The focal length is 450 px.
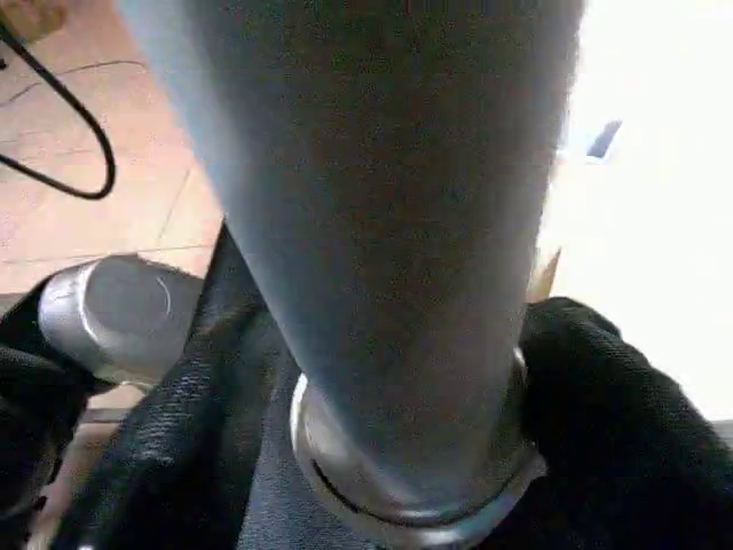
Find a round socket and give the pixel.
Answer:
(412, 504)

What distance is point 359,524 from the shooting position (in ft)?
0.30

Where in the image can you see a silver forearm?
(109,315)

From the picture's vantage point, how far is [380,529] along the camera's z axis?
0.303 feet

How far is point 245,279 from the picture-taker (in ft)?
0.64

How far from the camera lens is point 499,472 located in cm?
9.1

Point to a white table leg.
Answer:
(391, 229)
